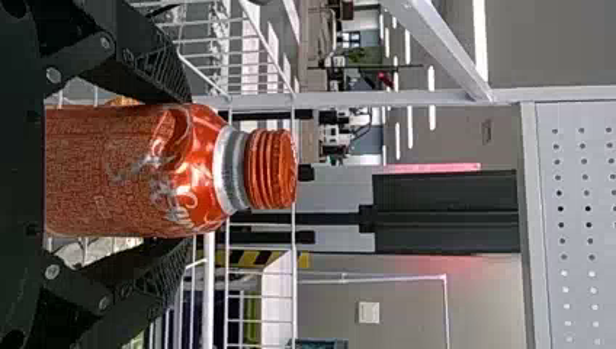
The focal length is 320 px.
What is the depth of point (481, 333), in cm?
178.2
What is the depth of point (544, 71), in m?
2.565
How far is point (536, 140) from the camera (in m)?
0.326
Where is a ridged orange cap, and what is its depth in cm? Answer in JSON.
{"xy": [270, 165], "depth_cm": 13.4}
